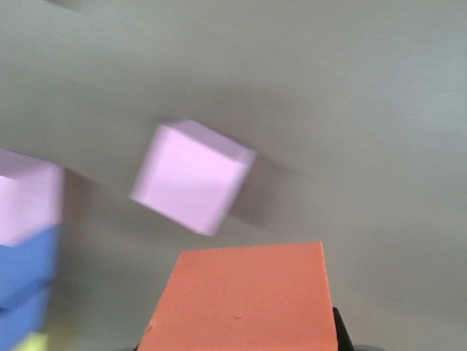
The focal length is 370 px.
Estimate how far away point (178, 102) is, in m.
0.314
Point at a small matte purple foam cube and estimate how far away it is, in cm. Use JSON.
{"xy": [194, 170], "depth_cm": 26.6}
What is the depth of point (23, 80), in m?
0.321
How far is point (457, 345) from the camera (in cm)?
35.1
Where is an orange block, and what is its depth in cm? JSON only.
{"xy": [240, 337], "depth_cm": 10.9}
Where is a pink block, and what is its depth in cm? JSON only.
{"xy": [14, 187], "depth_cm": 29.3}
